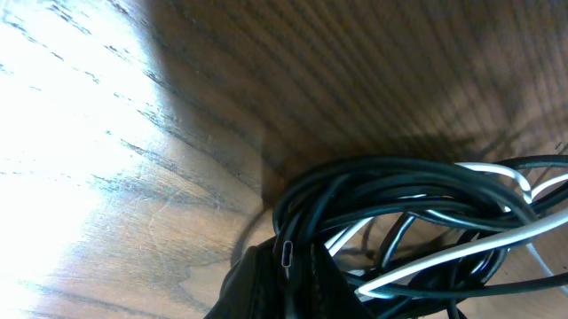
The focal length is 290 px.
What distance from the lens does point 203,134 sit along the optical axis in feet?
0.268

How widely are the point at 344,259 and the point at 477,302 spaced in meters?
0.165

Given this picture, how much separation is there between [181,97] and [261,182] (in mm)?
39

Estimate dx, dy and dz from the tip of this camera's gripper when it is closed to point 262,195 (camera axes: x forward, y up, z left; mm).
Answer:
(7, 21, 8)

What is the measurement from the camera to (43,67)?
0.062 meters

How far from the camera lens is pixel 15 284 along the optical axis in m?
0.102

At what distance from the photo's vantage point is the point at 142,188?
8.9cm

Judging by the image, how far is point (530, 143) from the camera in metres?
0.120

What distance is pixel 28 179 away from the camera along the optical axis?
0.078 meters

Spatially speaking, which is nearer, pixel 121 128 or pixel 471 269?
pixel 121 128

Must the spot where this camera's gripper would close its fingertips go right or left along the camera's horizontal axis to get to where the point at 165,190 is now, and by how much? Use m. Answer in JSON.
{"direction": "left", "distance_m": 0.037}

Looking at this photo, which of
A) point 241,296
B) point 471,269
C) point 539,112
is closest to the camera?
point 241,296

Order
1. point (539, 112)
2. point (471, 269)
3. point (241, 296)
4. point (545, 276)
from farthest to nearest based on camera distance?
point (545, 276), point (471, 269), point (539, 112), point (241, 296)

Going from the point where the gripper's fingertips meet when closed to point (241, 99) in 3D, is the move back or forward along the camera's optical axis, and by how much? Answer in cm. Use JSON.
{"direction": "back", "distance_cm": 1.7}

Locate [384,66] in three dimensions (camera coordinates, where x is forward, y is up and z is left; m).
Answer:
(0.082, 0.026, -0.028)

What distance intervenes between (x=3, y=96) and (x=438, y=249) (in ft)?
0.605

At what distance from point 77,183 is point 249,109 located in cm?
5.4

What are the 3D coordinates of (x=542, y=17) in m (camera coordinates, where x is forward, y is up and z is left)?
(0.084, 0.042, -0.075)

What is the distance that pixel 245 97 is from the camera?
3.06 inches

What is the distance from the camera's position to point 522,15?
0.268 ft

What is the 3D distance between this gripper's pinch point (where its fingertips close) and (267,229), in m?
0.021

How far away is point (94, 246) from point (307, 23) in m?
0.100

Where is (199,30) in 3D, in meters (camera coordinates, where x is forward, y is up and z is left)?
(0.065, 0.029, 0.020)

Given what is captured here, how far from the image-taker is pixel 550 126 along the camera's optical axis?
11.6cm

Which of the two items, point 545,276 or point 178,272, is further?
point 545,276

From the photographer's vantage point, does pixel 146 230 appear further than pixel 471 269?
No

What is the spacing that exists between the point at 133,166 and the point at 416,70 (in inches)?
3.45
